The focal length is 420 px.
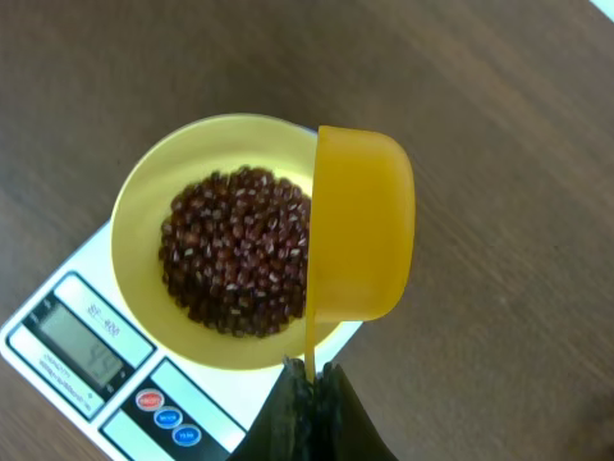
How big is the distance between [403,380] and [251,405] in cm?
10.1

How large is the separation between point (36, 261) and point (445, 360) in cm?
27.1

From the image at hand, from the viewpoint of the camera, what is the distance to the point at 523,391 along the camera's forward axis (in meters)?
0.28

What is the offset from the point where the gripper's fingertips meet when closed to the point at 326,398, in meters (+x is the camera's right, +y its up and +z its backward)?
(0.001, 0.005, 0.021)

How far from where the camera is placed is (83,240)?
26.7cm

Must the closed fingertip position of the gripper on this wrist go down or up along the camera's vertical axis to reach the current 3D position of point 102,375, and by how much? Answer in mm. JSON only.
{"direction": "down", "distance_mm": 48}

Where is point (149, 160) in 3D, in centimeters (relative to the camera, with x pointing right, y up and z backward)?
(-7.3, 3.2, -19.4)

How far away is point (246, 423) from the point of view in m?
0.24

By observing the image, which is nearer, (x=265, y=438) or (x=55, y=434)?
(x=265, y=438)

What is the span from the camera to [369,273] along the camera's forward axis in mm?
110

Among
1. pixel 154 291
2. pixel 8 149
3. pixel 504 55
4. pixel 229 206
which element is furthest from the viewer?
pixel 504 55

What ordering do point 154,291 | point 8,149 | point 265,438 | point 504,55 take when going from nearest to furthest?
point 265,438 → point 154,291 → point 8,149 → point 504,55

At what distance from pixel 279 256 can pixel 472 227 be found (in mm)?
152

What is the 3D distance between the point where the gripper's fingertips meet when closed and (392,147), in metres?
0.07

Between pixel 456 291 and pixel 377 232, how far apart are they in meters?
0.20

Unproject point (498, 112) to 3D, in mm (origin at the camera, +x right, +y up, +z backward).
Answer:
(147, 91, -313)

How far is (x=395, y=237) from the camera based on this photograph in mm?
112

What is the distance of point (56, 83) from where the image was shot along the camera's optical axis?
28.3cm

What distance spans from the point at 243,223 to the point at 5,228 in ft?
0.52

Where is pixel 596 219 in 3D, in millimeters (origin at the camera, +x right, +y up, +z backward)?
(220, 8, -306)

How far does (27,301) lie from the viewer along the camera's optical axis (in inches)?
10.13

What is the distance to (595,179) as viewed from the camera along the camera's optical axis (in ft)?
1.02

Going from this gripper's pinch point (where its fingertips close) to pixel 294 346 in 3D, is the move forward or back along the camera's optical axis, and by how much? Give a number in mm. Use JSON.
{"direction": "forward", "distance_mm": 105}

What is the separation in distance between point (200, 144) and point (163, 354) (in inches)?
4.75

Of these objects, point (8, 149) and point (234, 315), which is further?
point (8, 149)

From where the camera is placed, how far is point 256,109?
0.964 ft
